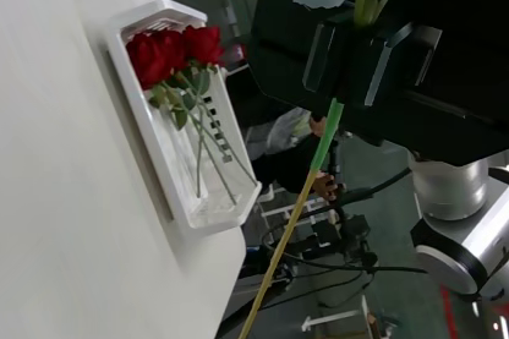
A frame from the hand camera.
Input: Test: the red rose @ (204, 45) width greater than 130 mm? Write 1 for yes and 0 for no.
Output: 0
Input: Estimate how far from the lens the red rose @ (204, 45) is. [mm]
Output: around 821 mm
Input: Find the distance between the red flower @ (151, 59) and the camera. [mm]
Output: around 727 mm
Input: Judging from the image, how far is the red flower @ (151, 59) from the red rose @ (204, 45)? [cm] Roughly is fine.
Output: around 13 cm
